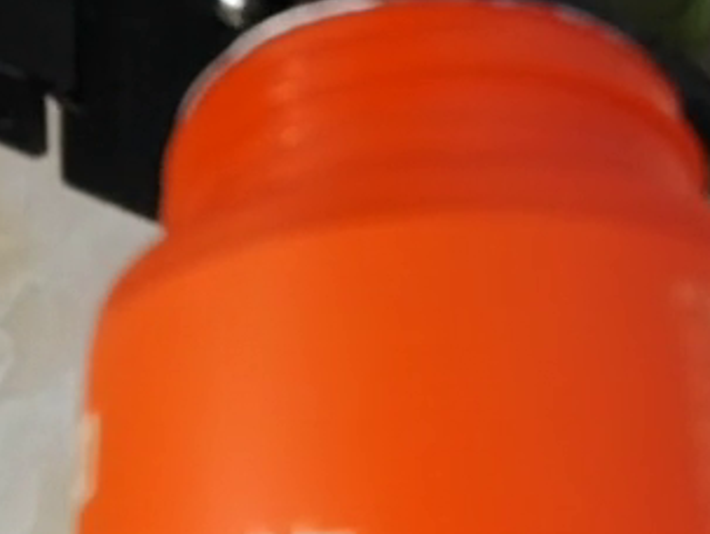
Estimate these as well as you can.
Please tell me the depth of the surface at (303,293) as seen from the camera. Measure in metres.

0.062 metres, roughly.

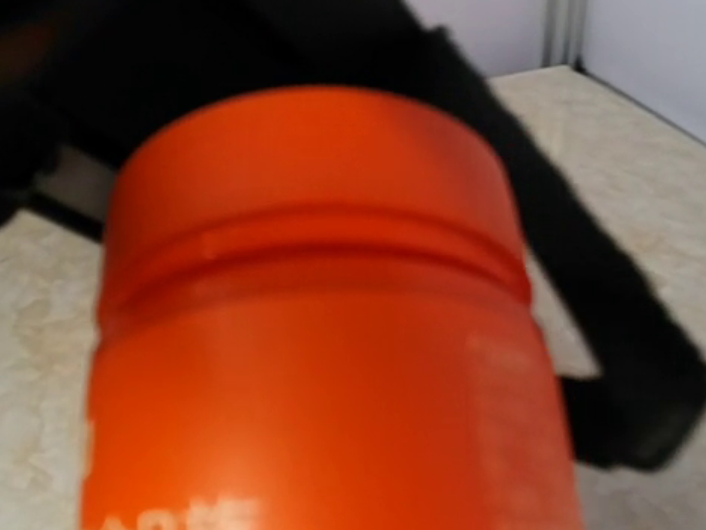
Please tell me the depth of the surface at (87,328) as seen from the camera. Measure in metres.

0.466 metres, roughly.

